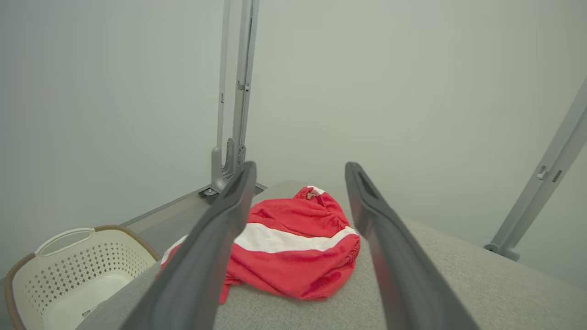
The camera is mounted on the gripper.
nearest to cam (the point at 369,138|the point at 115,309): the point at 115,309
farther from camera (the point at 257,266 vs the point at 77,215): the point at 77,215
estimated 3D distance, the point at 257,266 to the point at 146,147: 58.6 cm
measured depth of the point at 105,50: 49.6 cm
viewer distance to the point at 506,143: 58.7 cm
the point at 146,147 depth from viewpoint: 67.6 cm
